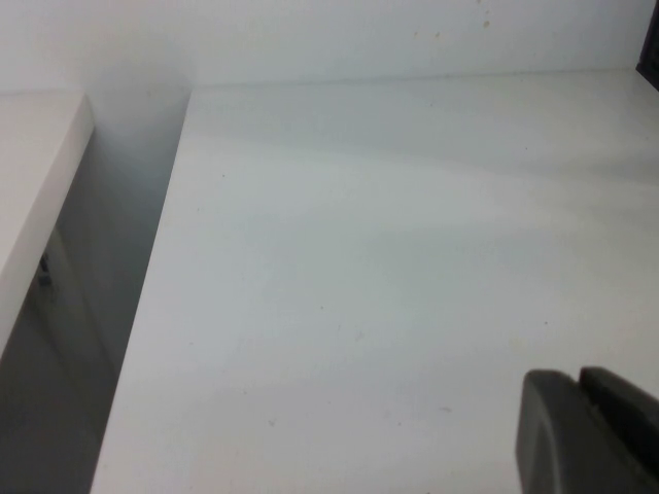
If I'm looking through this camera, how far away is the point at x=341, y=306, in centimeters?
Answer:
39.6 centimeters
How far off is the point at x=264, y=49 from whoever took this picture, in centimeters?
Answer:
66.3 centimeters
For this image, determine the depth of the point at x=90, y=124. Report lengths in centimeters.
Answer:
69.4 centimeters
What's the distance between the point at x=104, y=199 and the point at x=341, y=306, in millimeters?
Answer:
487 millimeters
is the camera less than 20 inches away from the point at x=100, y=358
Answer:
No
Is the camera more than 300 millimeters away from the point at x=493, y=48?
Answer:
Yes
